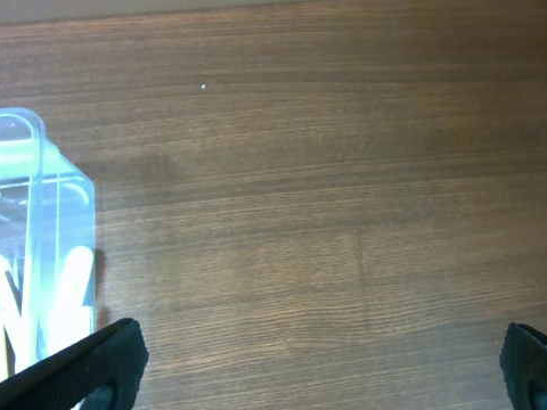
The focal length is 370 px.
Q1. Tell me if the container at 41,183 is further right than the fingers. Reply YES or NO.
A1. NO.

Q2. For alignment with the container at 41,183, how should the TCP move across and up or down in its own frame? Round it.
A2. Left: 19 cm, down: 2 cm.

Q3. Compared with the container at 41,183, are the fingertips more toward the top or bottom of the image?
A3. Bottom.

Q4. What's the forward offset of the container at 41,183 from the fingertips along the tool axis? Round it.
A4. 16 cm.

